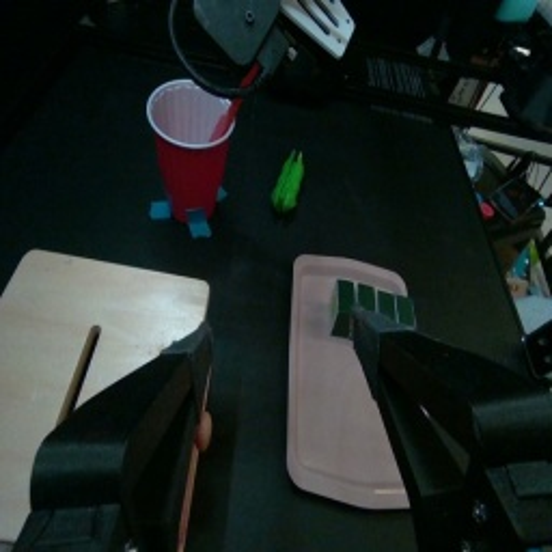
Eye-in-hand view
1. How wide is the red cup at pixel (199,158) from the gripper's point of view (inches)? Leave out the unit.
3.2
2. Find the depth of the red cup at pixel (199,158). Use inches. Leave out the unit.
15.7
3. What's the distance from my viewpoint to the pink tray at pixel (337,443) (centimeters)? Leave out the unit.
35.7
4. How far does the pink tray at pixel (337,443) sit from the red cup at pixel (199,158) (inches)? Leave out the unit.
11.3
